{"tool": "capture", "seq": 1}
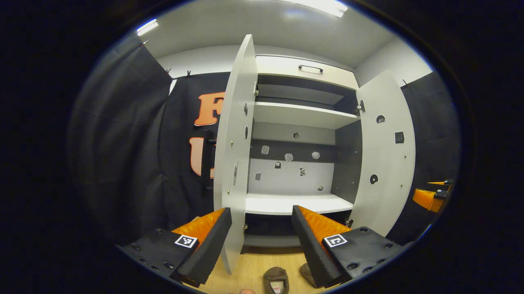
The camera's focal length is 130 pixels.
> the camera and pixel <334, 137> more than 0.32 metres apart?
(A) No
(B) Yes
(B)
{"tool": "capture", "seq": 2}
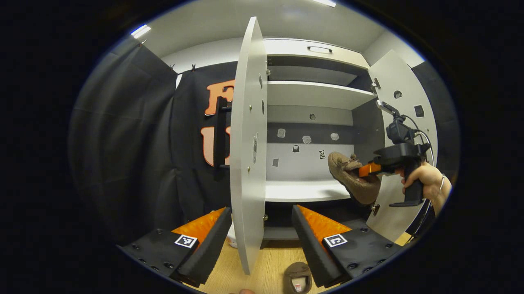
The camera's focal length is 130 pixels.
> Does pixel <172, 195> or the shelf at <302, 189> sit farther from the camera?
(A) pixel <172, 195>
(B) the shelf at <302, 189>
(A)
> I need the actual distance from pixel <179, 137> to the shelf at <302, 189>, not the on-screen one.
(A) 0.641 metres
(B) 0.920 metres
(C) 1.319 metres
(B)
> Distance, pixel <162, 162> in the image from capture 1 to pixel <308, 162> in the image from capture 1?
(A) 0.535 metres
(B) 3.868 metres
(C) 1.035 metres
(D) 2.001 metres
(C)
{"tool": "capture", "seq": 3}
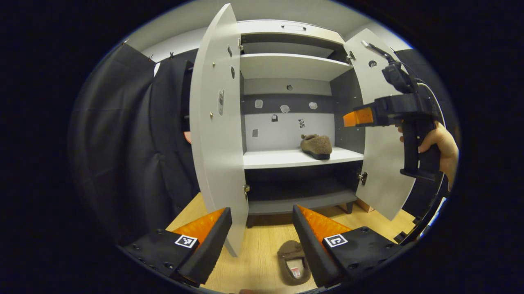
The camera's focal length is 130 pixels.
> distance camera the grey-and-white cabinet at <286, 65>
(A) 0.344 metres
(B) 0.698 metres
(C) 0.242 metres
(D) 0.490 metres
(D)
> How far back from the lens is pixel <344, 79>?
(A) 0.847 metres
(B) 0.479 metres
(B)
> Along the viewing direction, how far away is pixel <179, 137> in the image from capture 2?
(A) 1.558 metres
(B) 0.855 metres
(B)
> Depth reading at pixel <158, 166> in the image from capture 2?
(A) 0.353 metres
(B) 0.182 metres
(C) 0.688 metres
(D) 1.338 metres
(C)
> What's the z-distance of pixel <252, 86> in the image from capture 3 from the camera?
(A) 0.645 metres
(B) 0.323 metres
(A)
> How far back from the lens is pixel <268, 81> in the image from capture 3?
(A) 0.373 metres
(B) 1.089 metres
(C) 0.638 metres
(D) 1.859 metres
(C)
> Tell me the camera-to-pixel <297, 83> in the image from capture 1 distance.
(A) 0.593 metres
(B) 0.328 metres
(A)
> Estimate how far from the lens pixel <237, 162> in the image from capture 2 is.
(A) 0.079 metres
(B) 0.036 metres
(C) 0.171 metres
(C)
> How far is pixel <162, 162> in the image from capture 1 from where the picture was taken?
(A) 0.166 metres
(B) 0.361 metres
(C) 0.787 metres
(C)
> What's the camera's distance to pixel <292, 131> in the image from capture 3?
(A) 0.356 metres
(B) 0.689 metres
(B)
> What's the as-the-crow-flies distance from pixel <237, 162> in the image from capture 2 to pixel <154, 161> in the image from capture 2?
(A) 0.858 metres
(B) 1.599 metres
(A)
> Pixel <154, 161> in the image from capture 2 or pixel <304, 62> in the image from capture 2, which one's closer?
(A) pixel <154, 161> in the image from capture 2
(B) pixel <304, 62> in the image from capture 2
(B)
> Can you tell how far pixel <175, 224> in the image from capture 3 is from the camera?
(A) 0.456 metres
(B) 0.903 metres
(A)
